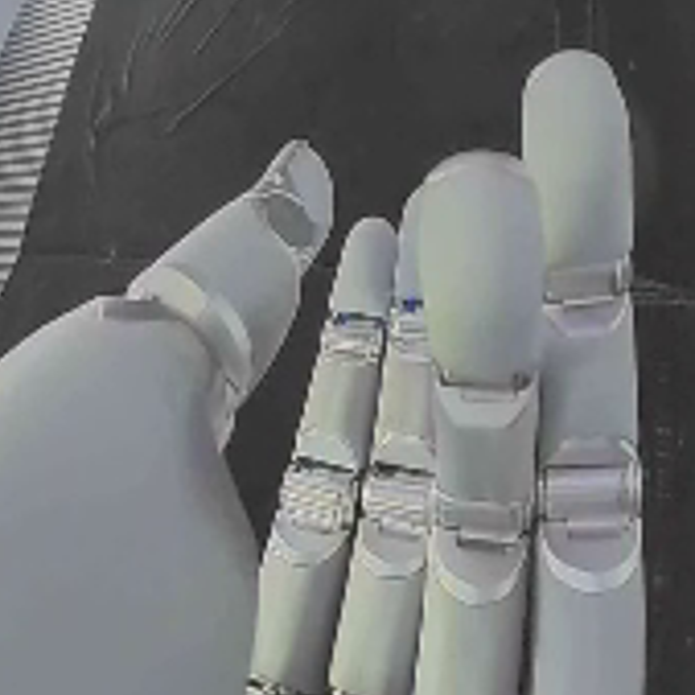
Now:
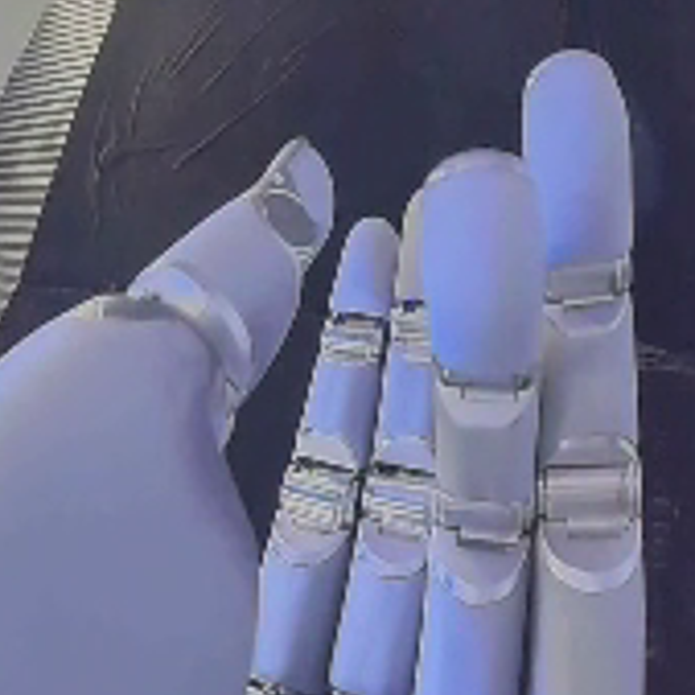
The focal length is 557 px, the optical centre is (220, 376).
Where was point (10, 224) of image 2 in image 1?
[7, 197]
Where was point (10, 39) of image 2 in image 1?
[0, 13]
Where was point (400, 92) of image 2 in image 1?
[393, 40]
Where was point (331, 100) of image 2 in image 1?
[323, 54]
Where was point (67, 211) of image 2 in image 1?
[64, 180]
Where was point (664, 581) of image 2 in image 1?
[670, 513]
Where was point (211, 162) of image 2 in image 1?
[207, 120]
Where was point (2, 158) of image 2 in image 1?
out of view
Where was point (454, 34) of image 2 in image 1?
out of view
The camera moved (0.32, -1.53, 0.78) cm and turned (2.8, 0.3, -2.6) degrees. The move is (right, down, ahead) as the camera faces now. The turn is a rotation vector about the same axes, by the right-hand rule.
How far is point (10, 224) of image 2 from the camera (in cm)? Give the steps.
Same point in image 1: (7, 197)
Lens distortion: too large to triangulate
Depth by eye ≈ 122.9 cm
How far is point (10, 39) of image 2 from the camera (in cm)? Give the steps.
Same point in image 1: (0, 13)
Lens distortion: too large to triangulate
Depth by eye ≈ 161.6 cm
